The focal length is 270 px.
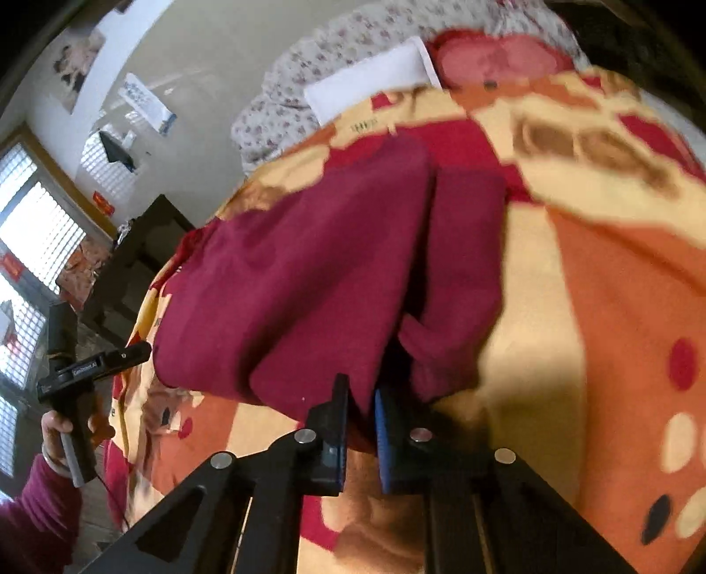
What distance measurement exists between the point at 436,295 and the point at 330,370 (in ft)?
0.224

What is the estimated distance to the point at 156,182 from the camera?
1324 millimetres

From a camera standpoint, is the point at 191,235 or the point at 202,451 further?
the point at 191,235

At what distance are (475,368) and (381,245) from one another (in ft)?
0.278

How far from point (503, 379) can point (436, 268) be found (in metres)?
0.071

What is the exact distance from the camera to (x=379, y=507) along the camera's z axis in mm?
124

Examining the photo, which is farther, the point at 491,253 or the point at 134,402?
the point at 134,402

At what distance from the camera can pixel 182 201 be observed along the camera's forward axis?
4.841 feet

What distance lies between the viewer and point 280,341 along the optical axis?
164 mm

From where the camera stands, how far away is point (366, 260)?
149mm

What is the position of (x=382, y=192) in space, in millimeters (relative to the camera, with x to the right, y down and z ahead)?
(17, -74, 154)

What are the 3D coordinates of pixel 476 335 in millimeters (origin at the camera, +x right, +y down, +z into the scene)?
(59, 11, 124)

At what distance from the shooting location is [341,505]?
13.3 cm

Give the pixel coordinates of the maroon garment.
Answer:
(309, 273)

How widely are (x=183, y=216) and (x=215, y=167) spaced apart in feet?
1.826

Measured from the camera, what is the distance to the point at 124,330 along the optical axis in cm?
165.9

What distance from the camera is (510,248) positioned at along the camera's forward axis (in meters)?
0.154

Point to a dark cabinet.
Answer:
(141, 265)

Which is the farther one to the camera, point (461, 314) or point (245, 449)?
point (245, 449)
